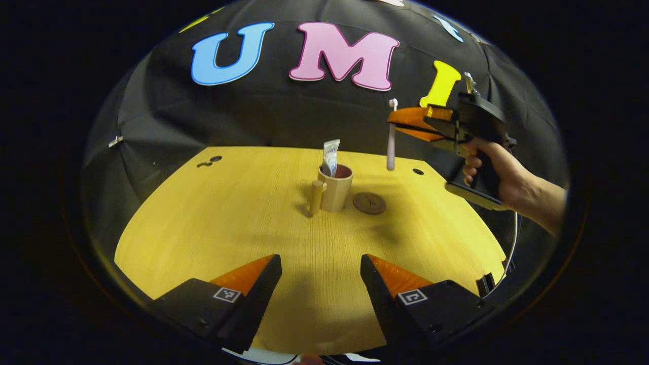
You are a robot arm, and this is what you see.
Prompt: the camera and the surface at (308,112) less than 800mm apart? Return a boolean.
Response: true

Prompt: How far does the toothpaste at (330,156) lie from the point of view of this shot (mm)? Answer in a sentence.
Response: The toothpaste at (330,156) appears at a camera distance of 315mm.

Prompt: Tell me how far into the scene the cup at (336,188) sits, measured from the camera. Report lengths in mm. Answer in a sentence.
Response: In this image, the depth of the cup at (336,188) is roughly 336mm.

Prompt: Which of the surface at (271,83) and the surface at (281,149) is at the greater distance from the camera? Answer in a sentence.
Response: From the camera's viewpoint, the farther of the surface at (271,83) and the surface at (281,149) is the surface at (281,149).

